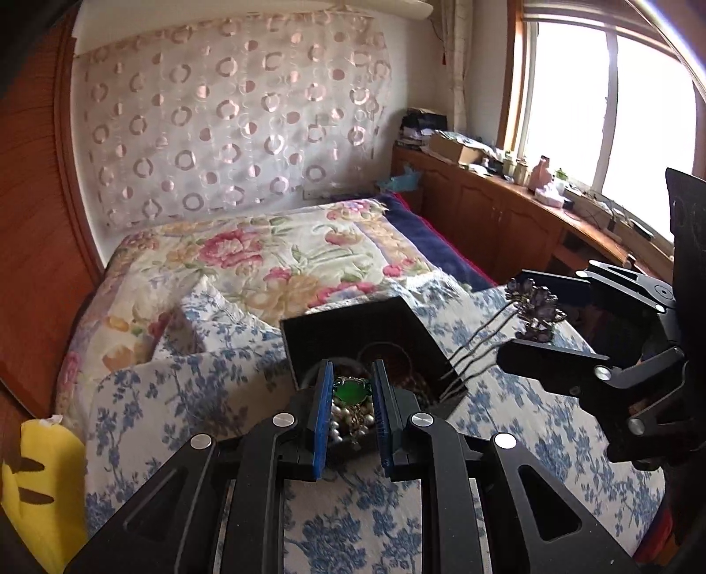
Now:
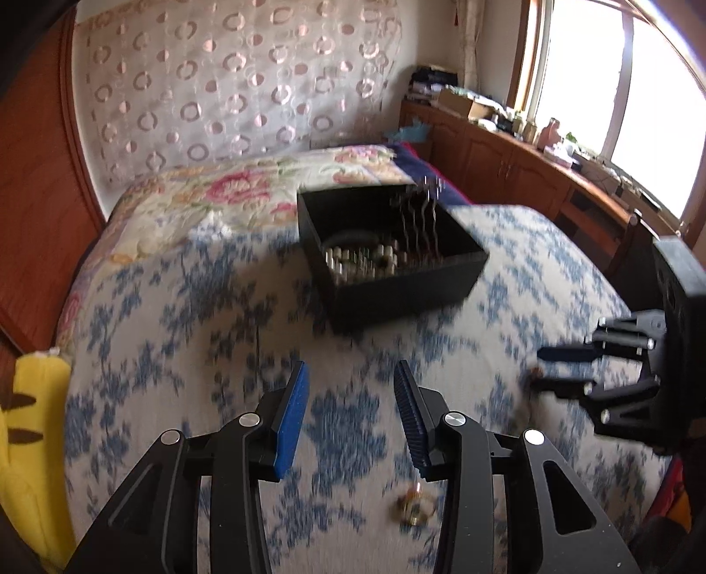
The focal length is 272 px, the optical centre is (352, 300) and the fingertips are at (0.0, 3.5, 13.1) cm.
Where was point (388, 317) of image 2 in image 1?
[368, 450]
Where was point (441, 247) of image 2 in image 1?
[421, 369]
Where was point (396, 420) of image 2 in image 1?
[374, 538]
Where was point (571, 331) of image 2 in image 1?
[552, 428]
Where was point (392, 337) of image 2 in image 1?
[373, 468]
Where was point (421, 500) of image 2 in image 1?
out of view
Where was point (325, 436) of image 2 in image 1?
[315, 550]
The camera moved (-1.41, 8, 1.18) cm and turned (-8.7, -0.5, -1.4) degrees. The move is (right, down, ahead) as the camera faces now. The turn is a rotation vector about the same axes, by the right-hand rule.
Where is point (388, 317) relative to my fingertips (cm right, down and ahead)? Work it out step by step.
In image 1: (368, 450)
Lens distortion: too large to triangulate
Estimated depth ≈ 20.4 cm
Right of the camera = (x − centre x) × depth ÷ focal length = (388 − 352) × 20.4 ÷ 272 = 2.7 cm
Down from the camera = (y − centre y) × depth ÷ focal length = (317 − 300) × 20.4 ÷ 272 = 1.3 cm
From the fingertips = (right, down, depth) − fingertips = (2.7, 1.3, 20.4) − (0.0, 3.5, 13.1) = (2.7, -2.2, 7.3) cm
Between the fingers? no
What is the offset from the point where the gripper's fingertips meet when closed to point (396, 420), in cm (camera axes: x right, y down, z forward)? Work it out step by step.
In image 1: (374, 538)
Lens distortion: too large to triangulate
Estimated depth ≈ 16.2 cm
Right of the camera ≈ 2.8 cm
Down from the camera ≈ 7.7 cm
From the fingertips = (right, down, depth) − fingertips = (2.8, 7.7, 16.2) − (0.0, 3.5, 13.1) = (2.8, 4.2, 3.1) cm
Between the fingers? no
